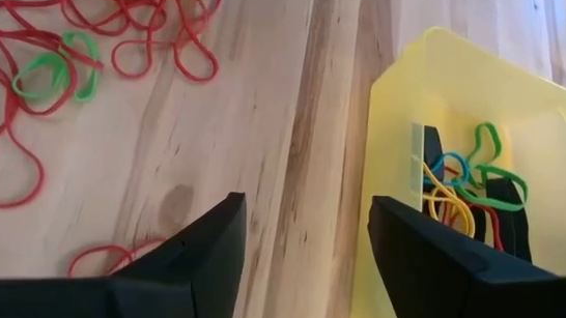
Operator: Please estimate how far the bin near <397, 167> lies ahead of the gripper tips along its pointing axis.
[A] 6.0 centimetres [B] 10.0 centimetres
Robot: B
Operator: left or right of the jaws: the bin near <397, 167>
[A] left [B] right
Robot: B
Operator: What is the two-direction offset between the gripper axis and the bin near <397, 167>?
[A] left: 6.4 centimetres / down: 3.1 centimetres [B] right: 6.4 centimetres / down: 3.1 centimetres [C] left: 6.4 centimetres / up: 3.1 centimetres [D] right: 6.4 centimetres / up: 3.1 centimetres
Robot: B
